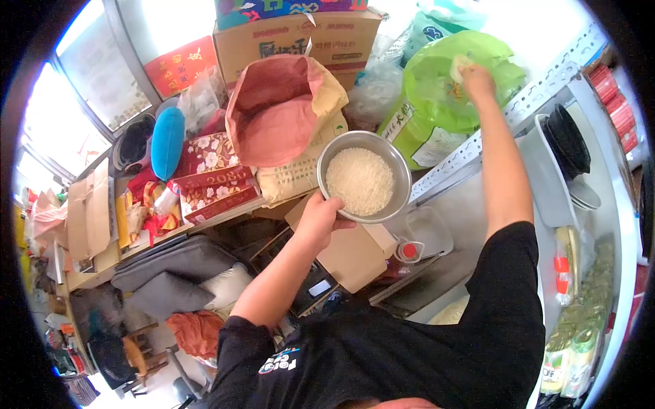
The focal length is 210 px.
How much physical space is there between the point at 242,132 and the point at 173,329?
0.967m

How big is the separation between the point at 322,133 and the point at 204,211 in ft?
1.407

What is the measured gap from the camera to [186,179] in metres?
0.538

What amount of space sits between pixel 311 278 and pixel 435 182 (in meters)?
0.672

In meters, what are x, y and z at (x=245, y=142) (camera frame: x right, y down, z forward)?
(-0.243, -0.184, 0.520)

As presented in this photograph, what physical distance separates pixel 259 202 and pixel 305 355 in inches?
18.49

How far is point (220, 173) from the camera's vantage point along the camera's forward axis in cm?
53.0

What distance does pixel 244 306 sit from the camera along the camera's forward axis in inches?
12.10

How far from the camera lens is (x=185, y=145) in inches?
20.21

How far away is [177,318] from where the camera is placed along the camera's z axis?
0.677 m

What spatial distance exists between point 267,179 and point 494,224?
0.571m

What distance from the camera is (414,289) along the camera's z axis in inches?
33.50

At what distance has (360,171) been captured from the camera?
461 millimetres

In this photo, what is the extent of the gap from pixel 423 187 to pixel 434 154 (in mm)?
130

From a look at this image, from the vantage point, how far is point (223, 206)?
0.593m

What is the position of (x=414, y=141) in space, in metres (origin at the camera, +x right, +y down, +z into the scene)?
(0.273, -0.235, 0.656)

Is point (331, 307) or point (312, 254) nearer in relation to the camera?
point (312, 254)

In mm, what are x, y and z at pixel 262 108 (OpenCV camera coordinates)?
(-197, -280, 508)

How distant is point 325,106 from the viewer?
1.481 ft
